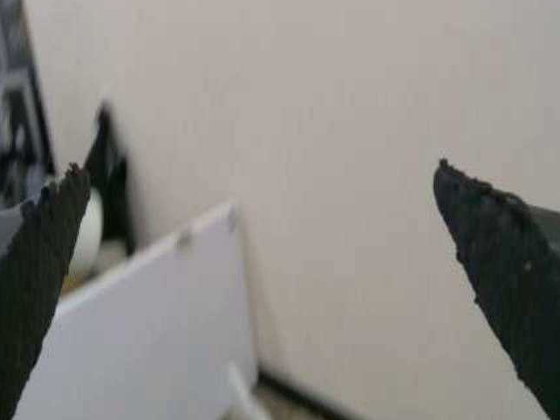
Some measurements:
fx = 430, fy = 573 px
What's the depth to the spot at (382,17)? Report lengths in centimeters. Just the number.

69.3

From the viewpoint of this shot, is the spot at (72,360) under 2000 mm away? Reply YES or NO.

YES

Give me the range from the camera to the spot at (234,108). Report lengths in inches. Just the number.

36.5

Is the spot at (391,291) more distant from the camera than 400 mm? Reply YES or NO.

YES

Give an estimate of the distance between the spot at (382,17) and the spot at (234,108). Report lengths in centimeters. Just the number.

35.8

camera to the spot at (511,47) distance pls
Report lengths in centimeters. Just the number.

60.4

